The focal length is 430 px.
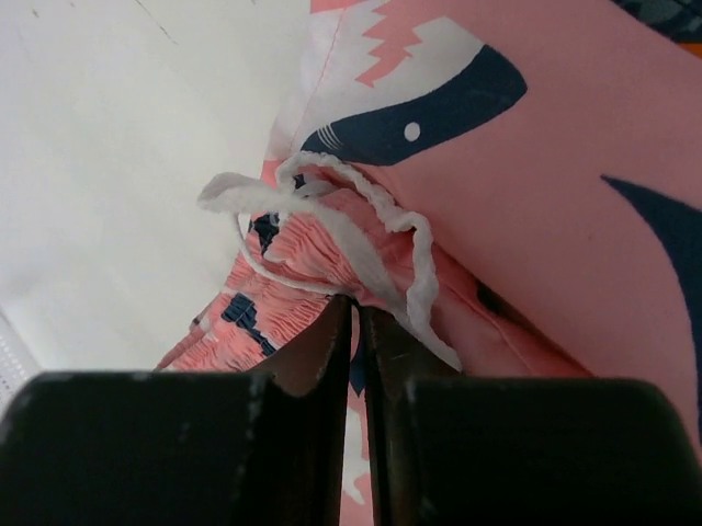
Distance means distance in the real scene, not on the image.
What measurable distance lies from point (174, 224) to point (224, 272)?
46 mm

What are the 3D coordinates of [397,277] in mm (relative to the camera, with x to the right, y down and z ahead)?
(13, 4, 139)

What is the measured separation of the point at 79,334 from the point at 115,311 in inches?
4.41

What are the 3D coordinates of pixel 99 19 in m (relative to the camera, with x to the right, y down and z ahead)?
(-0.137, -0.132, 0.226)

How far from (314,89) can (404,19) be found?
1.58 inches

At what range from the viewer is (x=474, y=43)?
126mm

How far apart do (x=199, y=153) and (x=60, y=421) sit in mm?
205

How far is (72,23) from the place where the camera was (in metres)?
0.240

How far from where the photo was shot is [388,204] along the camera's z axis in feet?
0.480

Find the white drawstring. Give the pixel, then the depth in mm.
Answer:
(328,214), 137 mm

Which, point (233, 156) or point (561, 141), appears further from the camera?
point (233, 156)

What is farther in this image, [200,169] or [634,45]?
[200,169]

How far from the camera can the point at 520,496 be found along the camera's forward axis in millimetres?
32

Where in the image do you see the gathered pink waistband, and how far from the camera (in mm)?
(296, 259), 149 mm

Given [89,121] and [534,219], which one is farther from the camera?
[89,121]

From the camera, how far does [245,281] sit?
166mm

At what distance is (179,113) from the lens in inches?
8.53

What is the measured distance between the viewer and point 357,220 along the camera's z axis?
0.145 metres

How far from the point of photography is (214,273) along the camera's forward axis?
251 millimetres
